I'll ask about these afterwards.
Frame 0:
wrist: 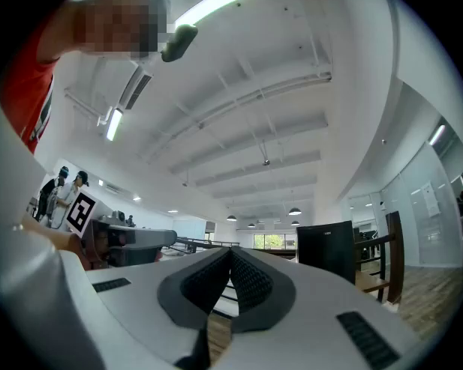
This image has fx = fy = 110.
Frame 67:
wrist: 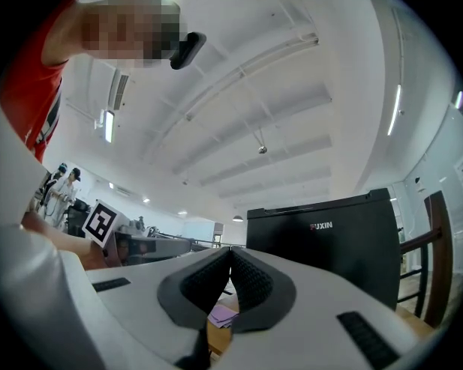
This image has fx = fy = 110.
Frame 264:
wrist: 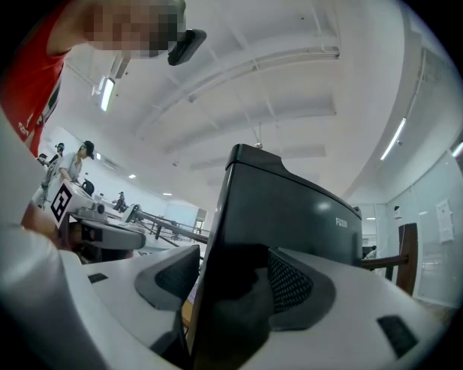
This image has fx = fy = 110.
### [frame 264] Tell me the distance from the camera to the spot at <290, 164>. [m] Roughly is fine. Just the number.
3.8

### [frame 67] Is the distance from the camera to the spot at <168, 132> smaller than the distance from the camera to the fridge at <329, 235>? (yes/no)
No.

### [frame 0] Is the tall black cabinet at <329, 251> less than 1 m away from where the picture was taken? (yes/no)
Yes.

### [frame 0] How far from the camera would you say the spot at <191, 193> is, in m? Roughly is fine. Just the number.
6.0

